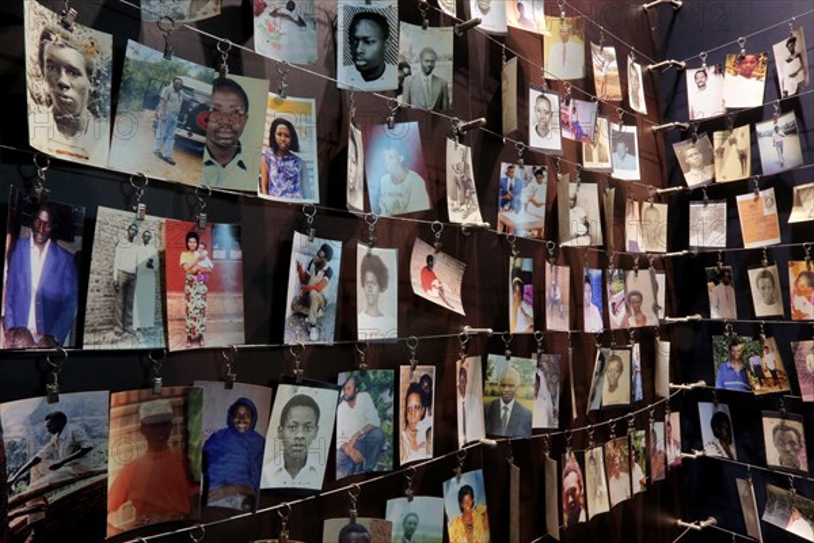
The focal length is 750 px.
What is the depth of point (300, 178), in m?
0.967
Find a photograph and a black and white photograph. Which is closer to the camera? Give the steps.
Photograph: pixel (153, 458), depth ≈ 83.3 cm
Black and white photograph: pixel (377, 292), depth ≈ 104.1 cm
Compare the depths: 83.3 < 104.1
Closer to the camera: photograph
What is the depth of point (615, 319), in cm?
147.7
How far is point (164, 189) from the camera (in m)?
0.867
